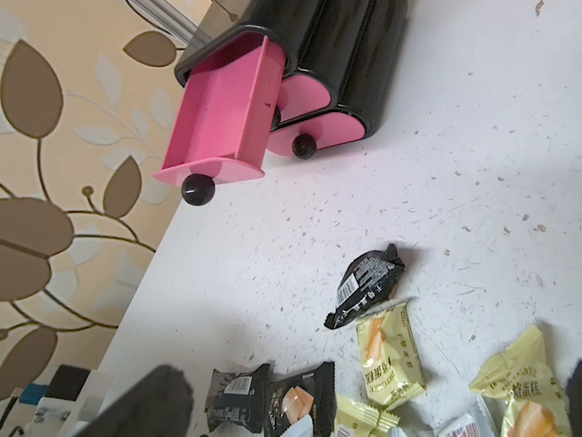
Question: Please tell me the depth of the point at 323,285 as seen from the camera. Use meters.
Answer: 0.416 m

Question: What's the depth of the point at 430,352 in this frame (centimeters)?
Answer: 29.5 cm

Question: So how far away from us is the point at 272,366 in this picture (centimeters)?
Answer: 42.9 cm

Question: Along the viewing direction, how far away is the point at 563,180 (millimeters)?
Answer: 257 mm

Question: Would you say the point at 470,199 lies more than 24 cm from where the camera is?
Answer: yes

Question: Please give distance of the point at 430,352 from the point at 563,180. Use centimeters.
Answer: 15.5 cm

